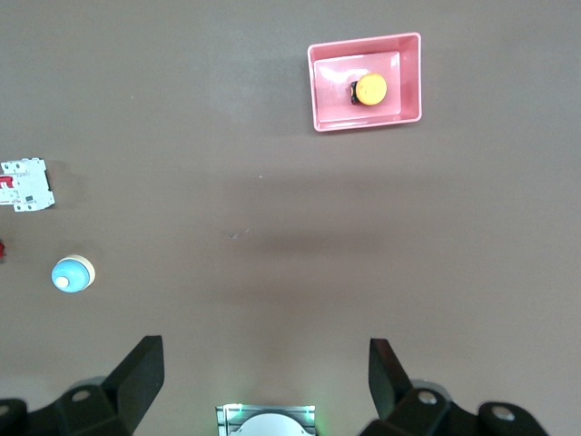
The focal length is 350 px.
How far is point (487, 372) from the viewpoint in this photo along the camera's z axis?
2.155ft

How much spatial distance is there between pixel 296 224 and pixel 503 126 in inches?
14.03

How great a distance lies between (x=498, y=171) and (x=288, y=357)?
486 millimetres

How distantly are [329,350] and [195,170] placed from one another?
1.319 ft

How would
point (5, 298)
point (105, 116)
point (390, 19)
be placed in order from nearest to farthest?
point (390, 19), point (105, 116), point (5, 298)

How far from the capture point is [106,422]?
0.301 feet

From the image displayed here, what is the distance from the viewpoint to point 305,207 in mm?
578

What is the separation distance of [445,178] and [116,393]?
0.553 m

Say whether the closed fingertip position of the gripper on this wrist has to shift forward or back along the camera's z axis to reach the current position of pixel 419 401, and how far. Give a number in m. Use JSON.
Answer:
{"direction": "back", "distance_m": 0.061}

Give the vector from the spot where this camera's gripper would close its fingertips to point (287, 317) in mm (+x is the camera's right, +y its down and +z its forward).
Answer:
(1, 117, 470)

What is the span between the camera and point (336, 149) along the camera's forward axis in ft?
1.811

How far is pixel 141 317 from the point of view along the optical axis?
0.642 metres

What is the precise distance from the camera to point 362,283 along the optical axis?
61.3 cm

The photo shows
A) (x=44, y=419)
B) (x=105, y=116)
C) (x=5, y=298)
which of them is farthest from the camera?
(x=5, y=298)

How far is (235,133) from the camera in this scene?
1.800 feet

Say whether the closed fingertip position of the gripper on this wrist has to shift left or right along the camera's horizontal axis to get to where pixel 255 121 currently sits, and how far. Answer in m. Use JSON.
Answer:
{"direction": "left", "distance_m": 0.047}

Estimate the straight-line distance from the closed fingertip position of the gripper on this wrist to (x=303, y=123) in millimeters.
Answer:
432

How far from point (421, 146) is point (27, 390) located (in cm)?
87.0

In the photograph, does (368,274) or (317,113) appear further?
(368,274)

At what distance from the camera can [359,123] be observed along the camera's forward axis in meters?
0.518

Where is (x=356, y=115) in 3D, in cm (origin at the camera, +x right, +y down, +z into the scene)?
(9.7, -15.9, 53.7)

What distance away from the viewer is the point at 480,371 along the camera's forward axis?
0.657 meters

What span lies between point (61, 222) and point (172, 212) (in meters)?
0.197

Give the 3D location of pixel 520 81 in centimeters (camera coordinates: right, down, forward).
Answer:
(33.9, -20.6, 51.8)

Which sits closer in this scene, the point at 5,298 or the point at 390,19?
the point at 390,19

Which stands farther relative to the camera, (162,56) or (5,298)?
(5,298)

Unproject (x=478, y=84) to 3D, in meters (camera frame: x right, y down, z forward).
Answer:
(0.278, -0.201, 0.521)
